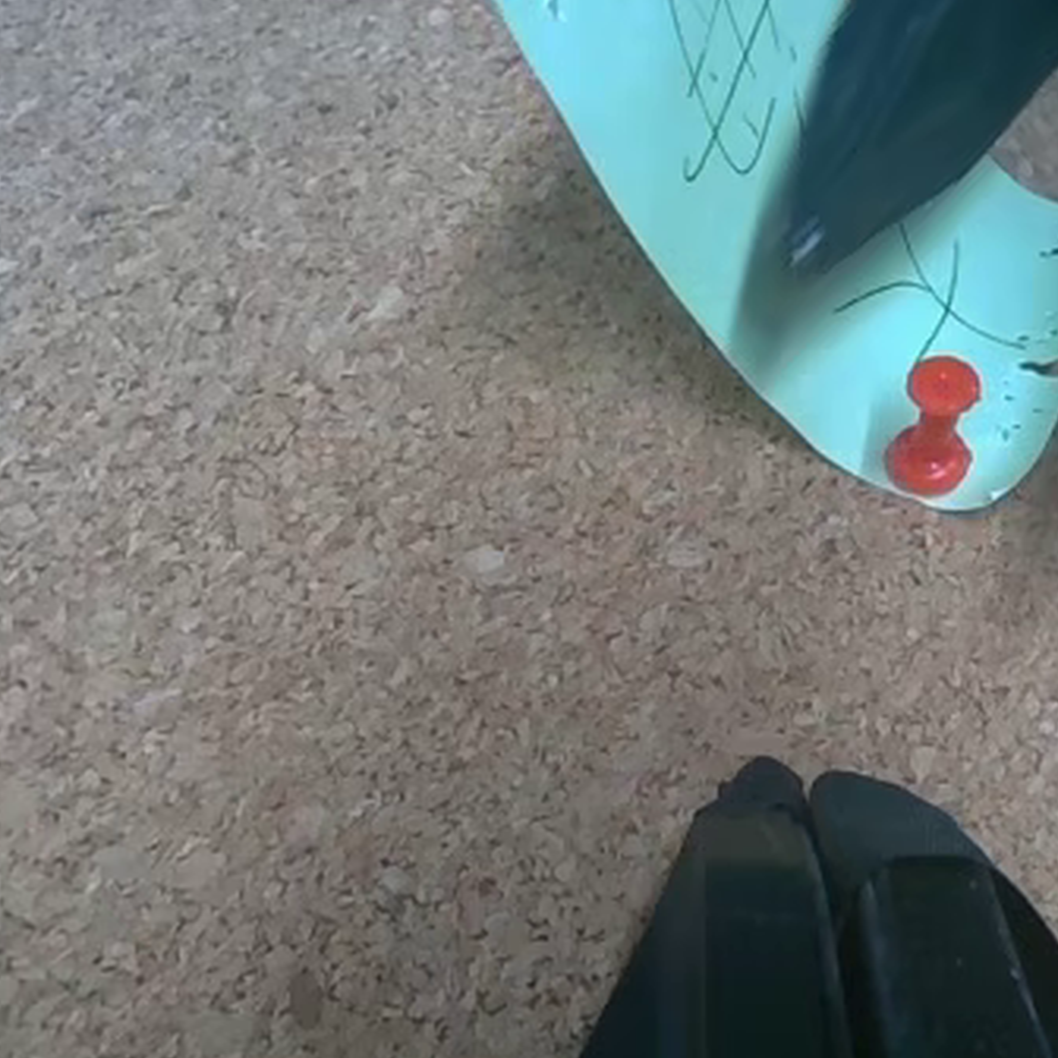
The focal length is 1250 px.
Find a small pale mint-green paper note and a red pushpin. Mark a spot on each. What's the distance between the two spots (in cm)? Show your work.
Small pale mint-green paper note: pixel (675, 55), depth ≈ 11.5 cm
Red pushpin: pixel (927, 458), depth ≈ 12.2 cm
Offset in the image plane ≈ 4.4 cm
Depth offset = 12.2 - 11.5 = 0.7 cm
Distance = sqrt(offset in the image plane^2 + depth offset^2) = sqrt(4.4^2 + 0.7^2) = 4.5 cm
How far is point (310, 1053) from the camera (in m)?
0.095
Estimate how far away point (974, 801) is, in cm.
10.8
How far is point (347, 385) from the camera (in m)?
0.127
